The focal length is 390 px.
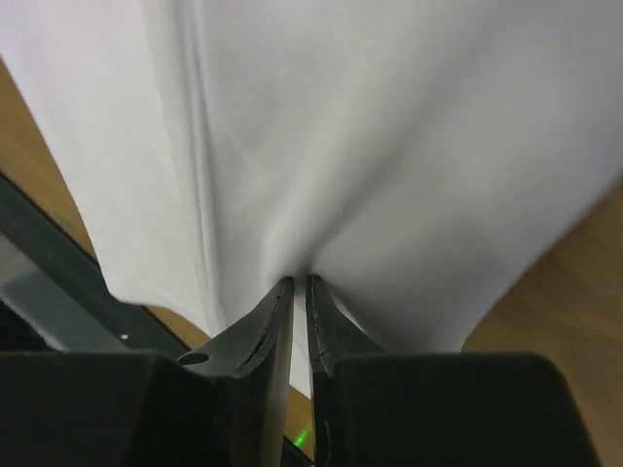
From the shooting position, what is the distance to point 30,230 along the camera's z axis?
311mm

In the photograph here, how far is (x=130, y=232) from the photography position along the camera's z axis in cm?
20.9

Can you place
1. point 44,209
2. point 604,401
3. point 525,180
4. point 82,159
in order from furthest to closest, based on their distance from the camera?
point 44,209 > point 82,159 > point 604,401 > point 525,180

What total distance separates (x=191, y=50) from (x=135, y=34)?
0.99 inches

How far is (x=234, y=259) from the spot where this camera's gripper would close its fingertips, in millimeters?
39

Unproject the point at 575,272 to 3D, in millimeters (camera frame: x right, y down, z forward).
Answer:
(64, 9, 93)

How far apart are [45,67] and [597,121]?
0.635ft

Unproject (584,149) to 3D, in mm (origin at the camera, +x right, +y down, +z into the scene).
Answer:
(56, -18, 79)

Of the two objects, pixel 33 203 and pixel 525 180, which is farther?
pixel 33 203

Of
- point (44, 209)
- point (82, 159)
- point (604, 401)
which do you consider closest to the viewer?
point (604, 401)

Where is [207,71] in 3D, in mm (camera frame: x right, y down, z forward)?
(-33, -51, 119)

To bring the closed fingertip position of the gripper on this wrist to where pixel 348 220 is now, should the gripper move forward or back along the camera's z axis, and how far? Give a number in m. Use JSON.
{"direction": "back", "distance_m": 0.027}

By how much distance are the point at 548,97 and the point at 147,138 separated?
14.0 cm

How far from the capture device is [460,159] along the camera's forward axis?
9.3 cm

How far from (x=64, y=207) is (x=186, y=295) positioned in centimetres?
10.4

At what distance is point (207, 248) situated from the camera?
0.568 ft

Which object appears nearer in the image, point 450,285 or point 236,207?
point 450,285

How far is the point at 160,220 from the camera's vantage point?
0.613 ft

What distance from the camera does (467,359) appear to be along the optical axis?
33 millimetres

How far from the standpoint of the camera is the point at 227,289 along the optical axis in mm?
188

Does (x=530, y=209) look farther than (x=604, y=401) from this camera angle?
No

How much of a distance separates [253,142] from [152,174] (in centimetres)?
6.5

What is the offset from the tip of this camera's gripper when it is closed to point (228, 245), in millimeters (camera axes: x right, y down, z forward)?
(-32, -15, 20)

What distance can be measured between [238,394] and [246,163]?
0.092 metres

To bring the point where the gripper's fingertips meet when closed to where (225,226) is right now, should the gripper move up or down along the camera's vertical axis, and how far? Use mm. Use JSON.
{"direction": "up", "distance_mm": 23}

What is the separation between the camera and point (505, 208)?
94 millimetres

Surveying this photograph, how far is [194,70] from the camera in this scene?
0.399ft
